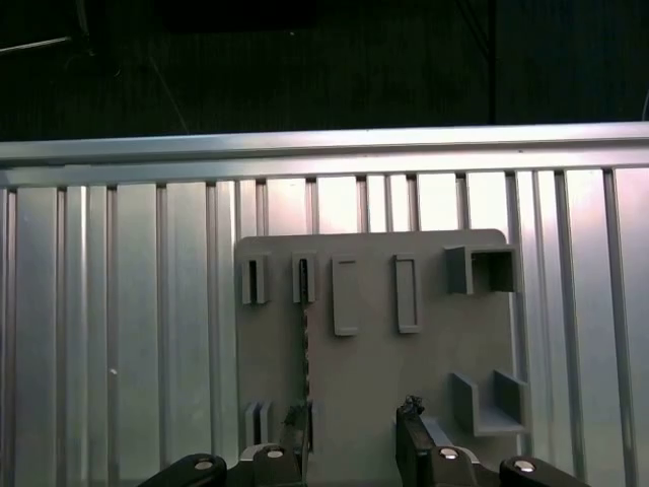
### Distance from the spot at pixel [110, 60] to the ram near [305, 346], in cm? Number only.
118.0

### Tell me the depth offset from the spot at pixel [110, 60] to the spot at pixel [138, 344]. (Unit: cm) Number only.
-81.4

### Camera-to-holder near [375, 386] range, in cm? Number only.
30.2

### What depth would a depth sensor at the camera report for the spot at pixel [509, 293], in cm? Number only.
31.5

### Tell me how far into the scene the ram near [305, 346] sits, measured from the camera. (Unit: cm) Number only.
29.9

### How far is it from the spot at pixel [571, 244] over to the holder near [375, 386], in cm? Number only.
19.1

